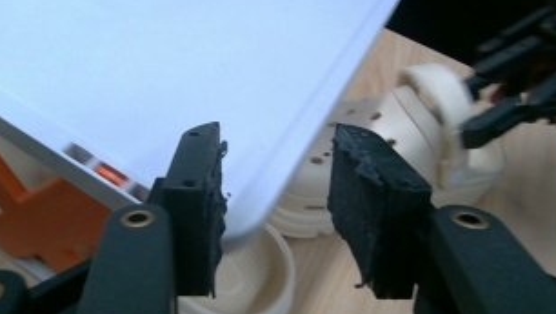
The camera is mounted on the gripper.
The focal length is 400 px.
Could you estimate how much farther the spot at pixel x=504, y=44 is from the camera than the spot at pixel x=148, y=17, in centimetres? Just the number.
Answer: 13
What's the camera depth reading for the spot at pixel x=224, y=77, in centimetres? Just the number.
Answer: 17
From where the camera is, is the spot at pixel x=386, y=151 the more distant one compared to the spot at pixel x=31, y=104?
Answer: No.
